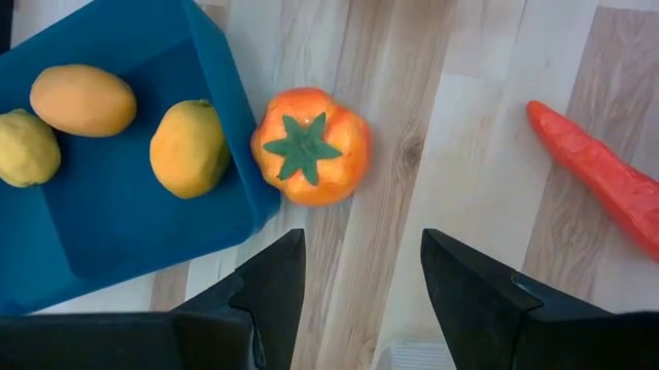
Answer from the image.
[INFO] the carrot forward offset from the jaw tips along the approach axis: 92 mm
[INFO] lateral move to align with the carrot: right by 167 mm
